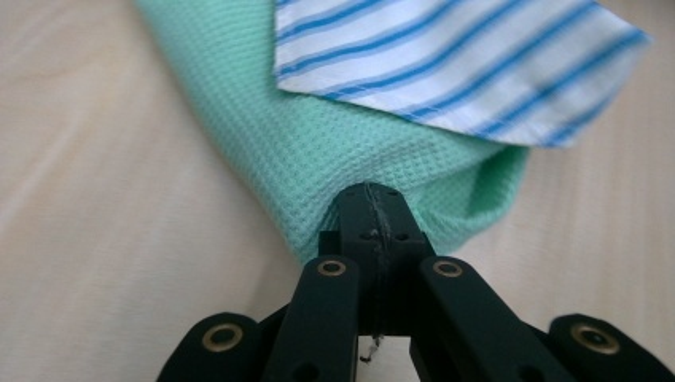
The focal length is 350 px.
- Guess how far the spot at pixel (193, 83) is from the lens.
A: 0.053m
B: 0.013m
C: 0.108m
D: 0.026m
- C
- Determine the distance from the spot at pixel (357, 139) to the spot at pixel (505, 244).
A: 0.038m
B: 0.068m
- B
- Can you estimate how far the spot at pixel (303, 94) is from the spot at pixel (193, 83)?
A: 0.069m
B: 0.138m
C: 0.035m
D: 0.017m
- C
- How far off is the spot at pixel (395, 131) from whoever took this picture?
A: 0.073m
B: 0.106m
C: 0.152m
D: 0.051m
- B
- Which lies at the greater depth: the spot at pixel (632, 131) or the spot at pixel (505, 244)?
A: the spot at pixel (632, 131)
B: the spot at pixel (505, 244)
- A
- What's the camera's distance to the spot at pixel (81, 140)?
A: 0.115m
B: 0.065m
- A
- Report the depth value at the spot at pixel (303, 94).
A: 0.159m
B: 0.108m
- B
